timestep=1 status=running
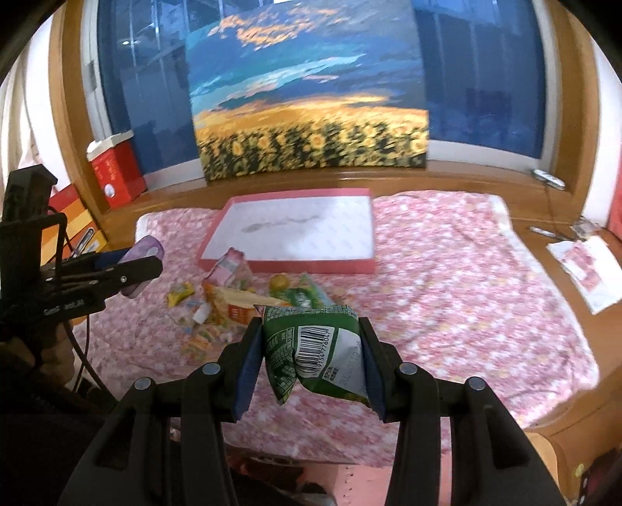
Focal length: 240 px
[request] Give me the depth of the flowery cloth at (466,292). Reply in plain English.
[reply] About 26.6 cm from the camera.
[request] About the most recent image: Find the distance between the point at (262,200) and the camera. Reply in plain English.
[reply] That's 46.2 cm.
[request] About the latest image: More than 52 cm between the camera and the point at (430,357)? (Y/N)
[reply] N
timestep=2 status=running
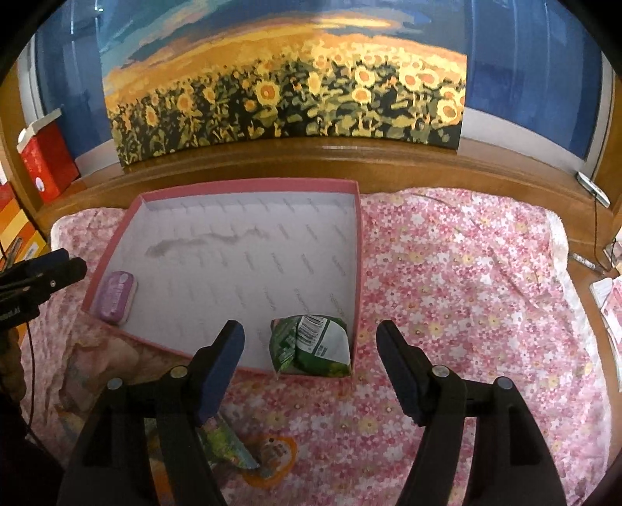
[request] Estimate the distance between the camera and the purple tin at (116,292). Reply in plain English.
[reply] About 18.6 cm.
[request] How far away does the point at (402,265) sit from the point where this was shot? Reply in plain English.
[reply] It's 20.3 cm away.
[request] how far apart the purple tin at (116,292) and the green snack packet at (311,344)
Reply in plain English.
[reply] Straight line: 21.1 cm.
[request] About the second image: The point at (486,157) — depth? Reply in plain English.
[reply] 22.5 cm.
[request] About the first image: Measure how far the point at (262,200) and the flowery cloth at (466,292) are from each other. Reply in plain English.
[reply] Looks like 39.5 cm.
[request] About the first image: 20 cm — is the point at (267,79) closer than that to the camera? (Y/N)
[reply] N
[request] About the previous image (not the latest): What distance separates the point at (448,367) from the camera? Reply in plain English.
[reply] Its depth is about 19.9 cm.
